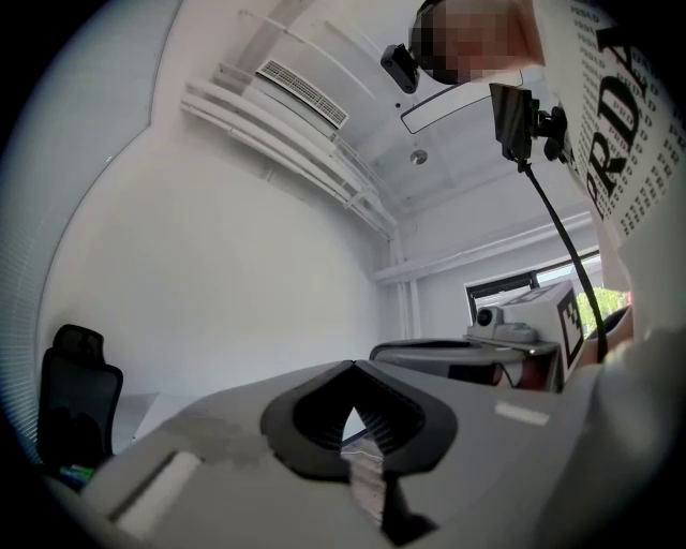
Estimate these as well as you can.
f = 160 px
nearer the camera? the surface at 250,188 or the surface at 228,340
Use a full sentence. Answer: For the surface at 250,188 versus the surface at 228,340, closer to the camera is the surface at 228,340.
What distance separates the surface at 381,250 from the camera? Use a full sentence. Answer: The surface at 381,250 is at a depth of 236 cm.
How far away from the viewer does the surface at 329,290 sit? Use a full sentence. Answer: The surface at 329,290 sits 156 cm from the camera.
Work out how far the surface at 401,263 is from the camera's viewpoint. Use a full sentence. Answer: The distance between the lens and the surface at 401,263 is 181 cm.
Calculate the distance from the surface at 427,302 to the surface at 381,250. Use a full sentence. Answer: distance from the surface at 427,302 to the surface at 381,250 is roughly 101 cm
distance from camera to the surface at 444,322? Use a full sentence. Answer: The distance from the camera to the surface at 444,322 is 160 cm.
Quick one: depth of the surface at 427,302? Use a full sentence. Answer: The surface at 427,302 has a depth from the camera of 177 cm.
